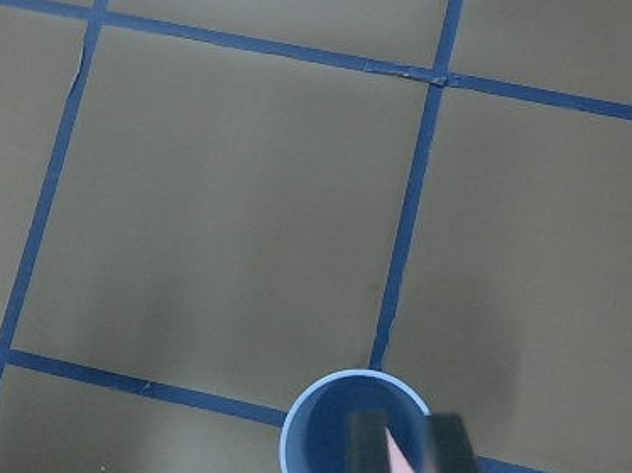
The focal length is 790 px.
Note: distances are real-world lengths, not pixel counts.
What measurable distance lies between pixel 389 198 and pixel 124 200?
17.6cm

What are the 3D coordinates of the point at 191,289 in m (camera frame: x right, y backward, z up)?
(-0.080, -0.515, -0.034)

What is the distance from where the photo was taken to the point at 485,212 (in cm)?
50.0

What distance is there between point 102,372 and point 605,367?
315mm

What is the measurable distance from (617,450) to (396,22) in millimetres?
304

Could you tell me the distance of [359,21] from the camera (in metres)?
0.53

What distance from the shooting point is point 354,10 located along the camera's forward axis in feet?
1.73

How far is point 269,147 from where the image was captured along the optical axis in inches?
20.52

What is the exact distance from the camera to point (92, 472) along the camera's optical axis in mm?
508

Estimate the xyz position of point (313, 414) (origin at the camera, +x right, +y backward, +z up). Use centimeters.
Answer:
(-0.1, -43.9, -9.7)

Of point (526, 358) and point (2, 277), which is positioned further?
point (2, 277)

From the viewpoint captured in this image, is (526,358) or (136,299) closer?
(526,358)

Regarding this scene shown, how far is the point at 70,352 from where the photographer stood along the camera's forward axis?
1.704 feet

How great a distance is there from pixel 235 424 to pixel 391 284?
0.13 metres

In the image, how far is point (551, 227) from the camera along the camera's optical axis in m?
0.49

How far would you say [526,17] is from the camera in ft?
1.68

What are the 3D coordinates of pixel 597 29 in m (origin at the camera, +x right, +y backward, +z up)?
(0.186, -0.506, 0.137)

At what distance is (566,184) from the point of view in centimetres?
49.6

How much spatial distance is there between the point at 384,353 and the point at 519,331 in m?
0.09

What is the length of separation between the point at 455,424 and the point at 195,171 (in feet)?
1.29

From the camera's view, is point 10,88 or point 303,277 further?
point 10,88
